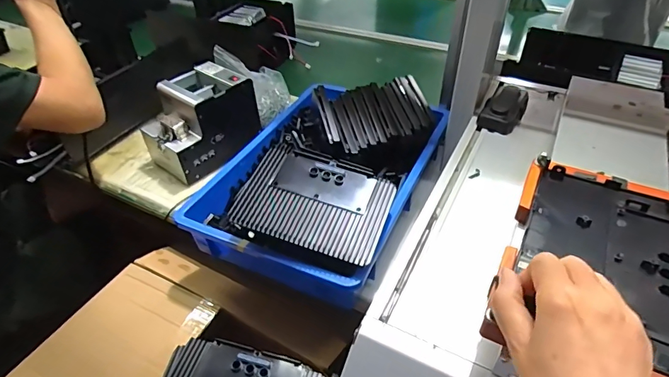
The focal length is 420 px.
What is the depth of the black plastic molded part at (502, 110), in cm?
62.4
